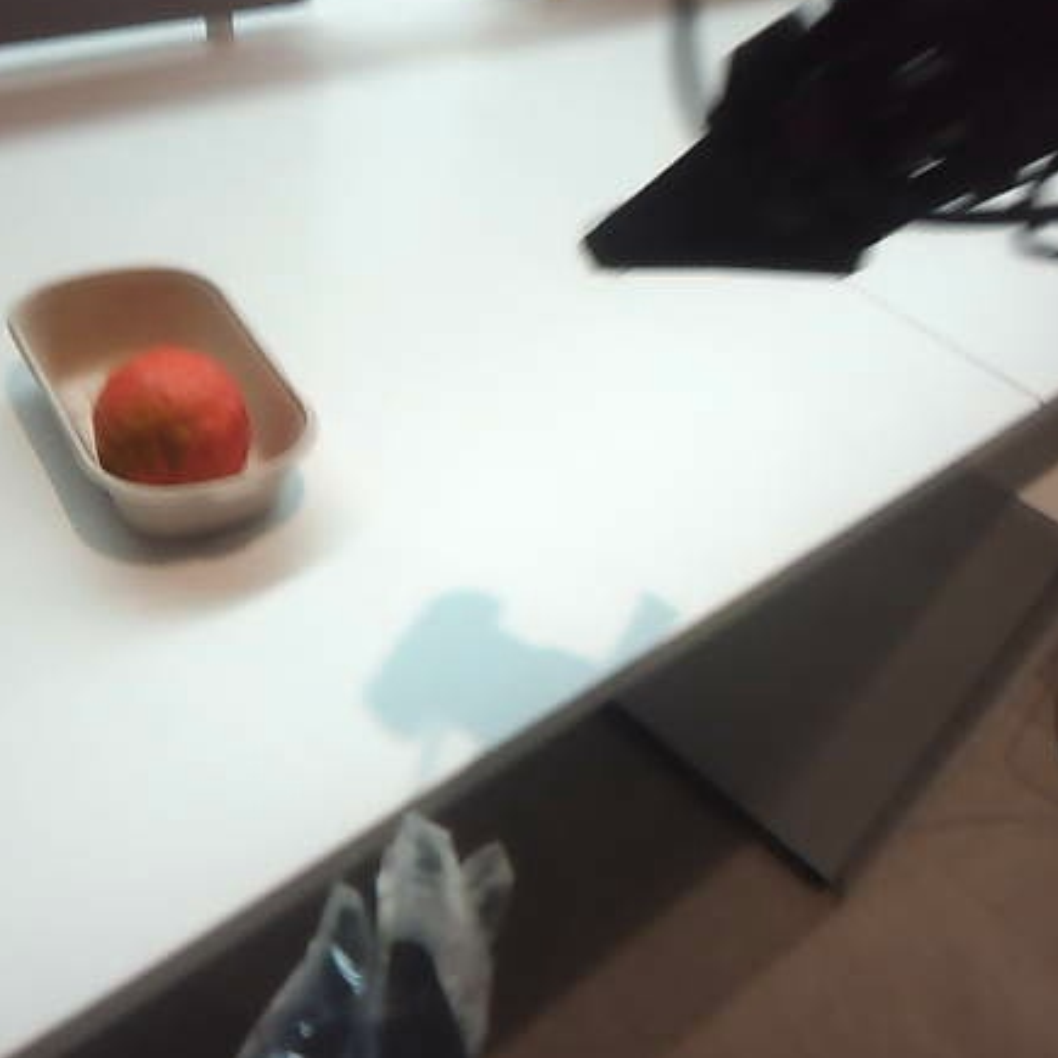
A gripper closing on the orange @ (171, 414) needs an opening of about 70 mm.
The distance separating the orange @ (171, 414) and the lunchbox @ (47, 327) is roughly 135 mm.
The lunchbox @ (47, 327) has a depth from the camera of 586 mm.
